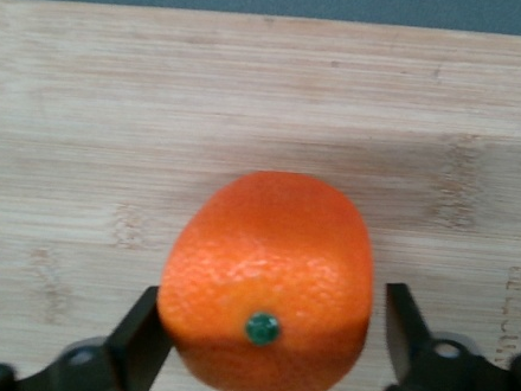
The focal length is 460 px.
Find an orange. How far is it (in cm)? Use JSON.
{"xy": [270, 262], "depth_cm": 12.0}
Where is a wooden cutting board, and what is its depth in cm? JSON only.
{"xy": [282, 97], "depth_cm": 16.4}
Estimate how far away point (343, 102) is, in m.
0.16
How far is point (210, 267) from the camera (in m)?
0.12
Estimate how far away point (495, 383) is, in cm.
10.5
